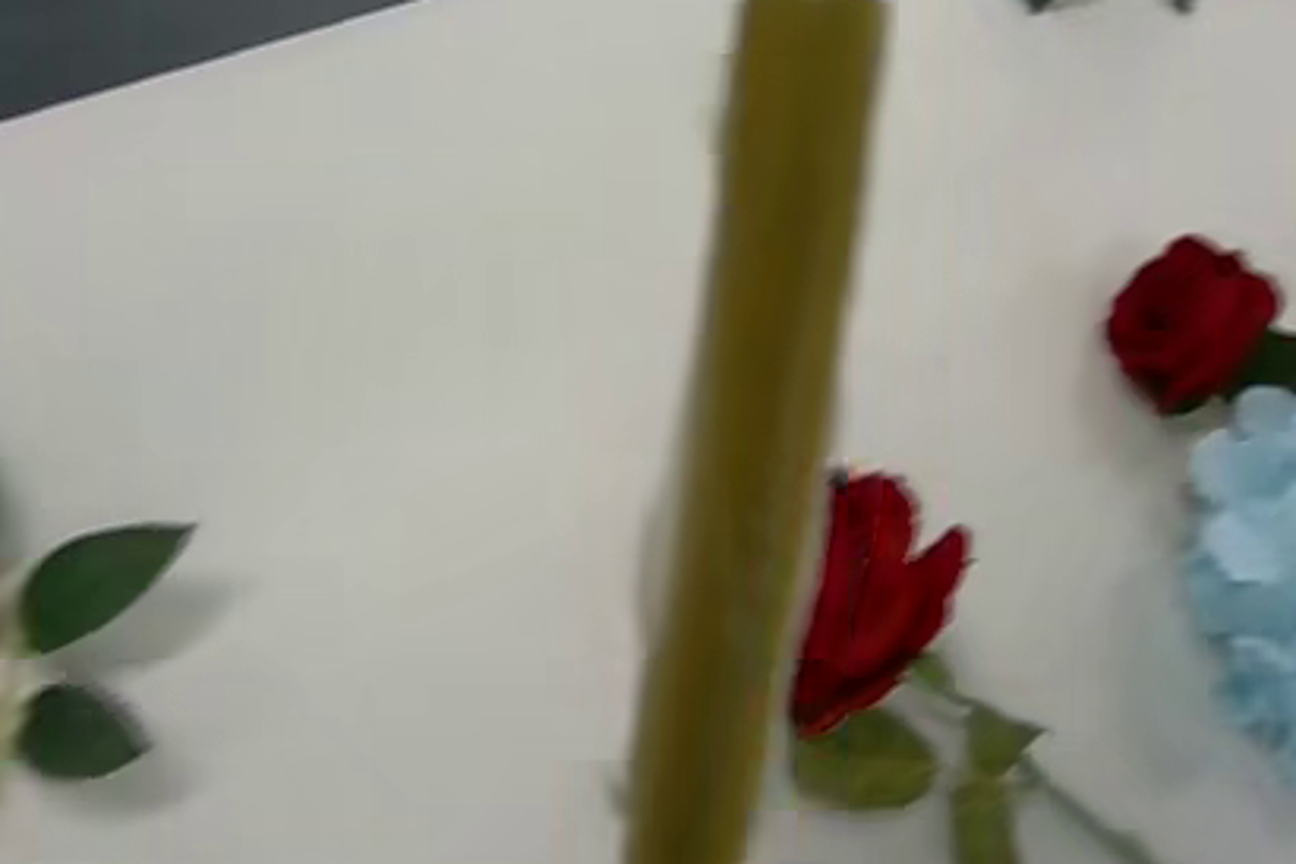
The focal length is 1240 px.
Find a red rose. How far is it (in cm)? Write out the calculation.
Location: (871, 607)
Edges: (863, 709), (907, 489)
Span in the image = sqrt((907 - 863)^2 + (709 - 489)^2) = 224 px
Real span ≈ 8.0 cm
Depth = focal length * real span / span in the image = 1240 * 8.0 / 224 = 44.3 cm
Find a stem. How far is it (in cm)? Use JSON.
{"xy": [1120, 846], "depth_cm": 48.6}
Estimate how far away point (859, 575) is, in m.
0.415
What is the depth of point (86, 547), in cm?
36.8
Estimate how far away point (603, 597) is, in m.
0.452
